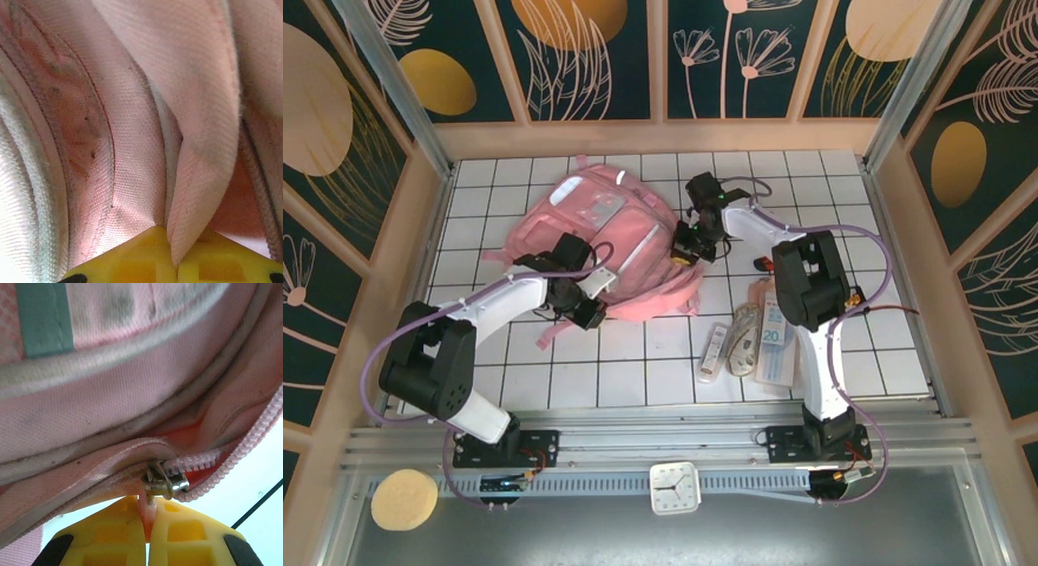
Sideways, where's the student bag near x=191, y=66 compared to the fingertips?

0.3 cm right

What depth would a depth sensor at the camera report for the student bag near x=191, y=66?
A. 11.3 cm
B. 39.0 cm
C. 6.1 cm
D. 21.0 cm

C

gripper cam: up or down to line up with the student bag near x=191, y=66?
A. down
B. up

B

